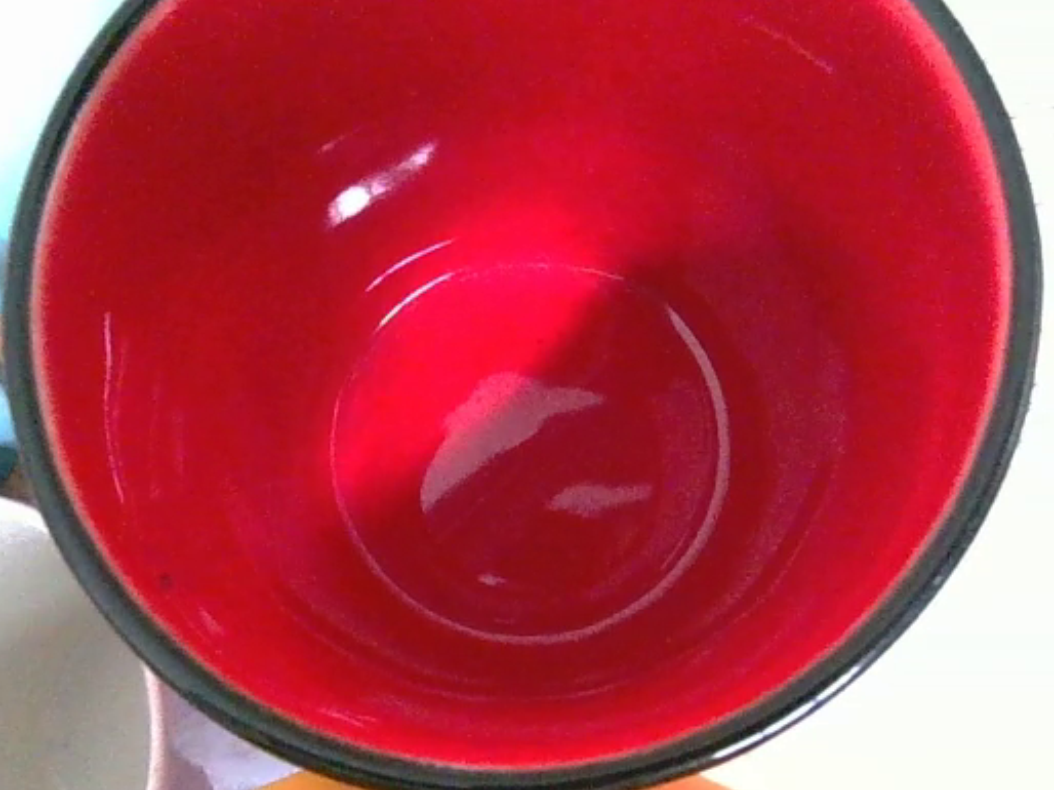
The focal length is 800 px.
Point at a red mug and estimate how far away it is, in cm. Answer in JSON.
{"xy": [519, 374], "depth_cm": 13.0}
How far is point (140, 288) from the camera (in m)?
0.087
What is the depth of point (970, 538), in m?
0.060
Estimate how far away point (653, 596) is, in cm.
11.9
